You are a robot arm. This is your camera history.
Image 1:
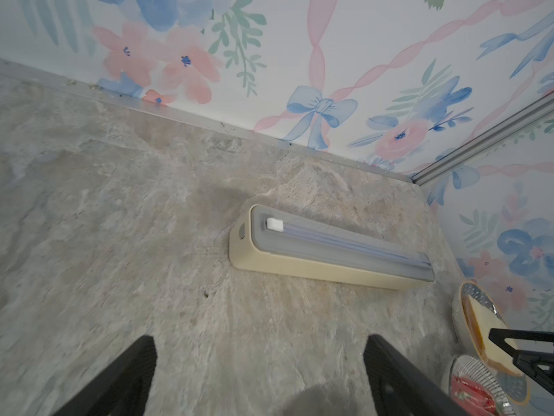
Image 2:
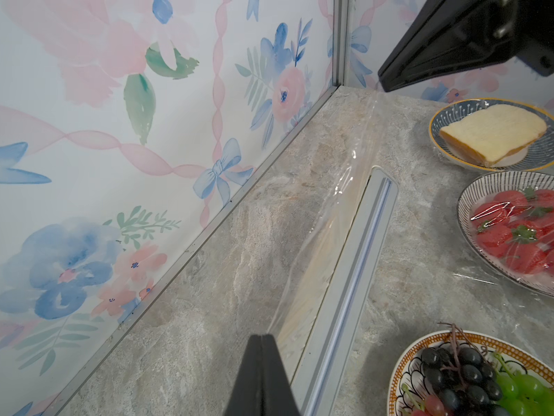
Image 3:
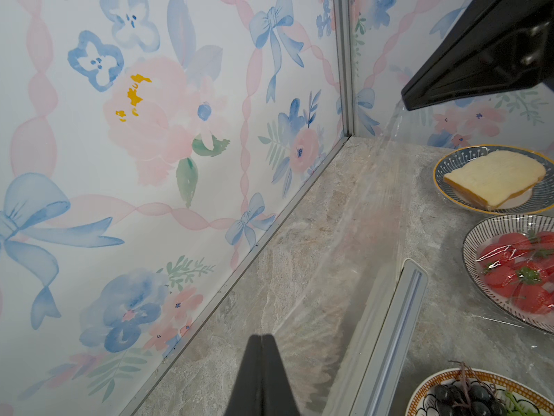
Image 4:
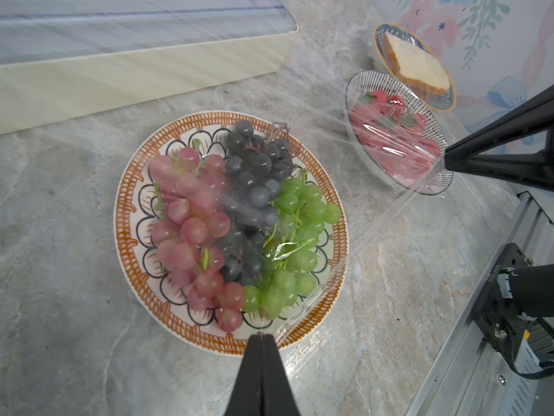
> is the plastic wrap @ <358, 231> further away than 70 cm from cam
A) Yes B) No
B
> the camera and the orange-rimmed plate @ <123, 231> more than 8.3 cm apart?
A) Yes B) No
A
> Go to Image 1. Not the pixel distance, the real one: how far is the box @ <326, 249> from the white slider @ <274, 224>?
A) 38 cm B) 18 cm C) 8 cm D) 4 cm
C
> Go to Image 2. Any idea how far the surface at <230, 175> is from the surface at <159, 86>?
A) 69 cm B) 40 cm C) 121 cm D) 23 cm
D
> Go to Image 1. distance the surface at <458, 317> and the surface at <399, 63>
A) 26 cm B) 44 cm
B
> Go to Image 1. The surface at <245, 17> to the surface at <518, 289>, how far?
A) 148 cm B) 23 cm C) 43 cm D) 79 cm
D
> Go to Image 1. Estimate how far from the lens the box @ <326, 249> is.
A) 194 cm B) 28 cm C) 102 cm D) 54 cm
B
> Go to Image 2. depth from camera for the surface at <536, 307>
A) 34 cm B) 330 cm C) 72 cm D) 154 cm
A
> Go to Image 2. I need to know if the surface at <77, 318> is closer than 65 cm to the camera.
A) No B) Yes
B
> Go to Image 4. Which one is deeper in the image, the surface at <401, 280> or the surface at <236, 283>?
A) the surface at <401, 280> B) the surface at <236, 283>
A
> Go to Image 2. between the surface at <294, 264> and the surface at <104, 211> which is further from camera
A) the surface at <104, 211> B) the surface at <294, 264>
B
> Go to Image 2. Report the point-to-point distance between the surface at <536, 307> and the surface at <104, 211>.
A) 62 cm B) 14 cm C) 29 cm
A
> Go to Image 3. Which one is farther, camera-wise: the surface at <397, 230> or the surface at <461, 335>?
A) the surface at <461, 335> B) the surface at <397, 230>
B
